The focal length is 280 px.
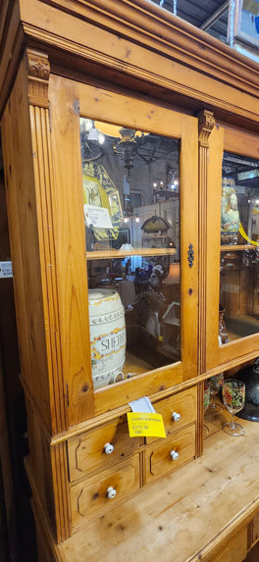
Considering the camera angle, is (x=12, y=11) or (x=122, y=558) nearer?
(x=12, y=11)

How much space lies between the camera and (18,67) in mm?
593

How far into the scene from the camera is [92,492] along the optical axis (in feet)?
2.43

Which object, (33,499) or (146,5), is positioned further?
(33,499)

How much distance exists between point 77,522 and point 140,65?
1120 mm

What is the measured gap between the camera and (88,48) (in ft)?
1.85

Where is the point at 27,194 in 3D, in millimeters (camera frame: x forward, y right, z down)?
(632, -226, -193)

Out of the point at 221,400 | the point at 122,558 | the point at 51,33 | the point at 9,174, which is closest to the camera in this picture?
the point at 51,33

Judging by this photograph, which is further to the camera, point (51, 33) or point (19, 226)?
point (19, 226)

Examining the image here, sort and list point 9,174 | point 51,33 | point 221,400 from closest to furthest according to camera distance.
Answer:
point 51,33, point 9,174, point 221,400

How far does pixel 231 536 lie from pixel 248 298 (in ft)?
2.56

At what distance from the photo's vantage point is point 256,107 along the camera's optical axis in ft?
2.88

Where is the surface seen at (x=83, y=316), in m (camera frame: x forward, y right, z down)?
(0.66, -0.10, 0.08)

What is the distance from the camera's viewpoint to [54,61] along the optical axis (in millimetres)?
572

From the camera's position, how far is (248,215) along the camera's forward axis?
3.66 feet

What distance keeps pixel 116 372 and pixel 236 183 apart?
2.67ft

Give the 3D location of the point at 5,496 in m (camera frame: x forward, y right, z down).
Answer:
(1.12, -0.48, 0.83)

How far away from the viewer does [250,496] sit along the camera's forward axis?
827mm

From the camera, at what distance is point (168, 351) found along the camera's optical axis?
895mm

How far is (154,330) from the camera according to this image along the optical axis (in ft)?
3.14

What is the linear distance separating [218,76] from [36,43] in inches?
19.8

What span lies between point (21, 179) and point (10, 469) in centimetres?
108

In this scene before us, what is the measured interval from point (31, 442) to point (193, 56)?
4.07 feet
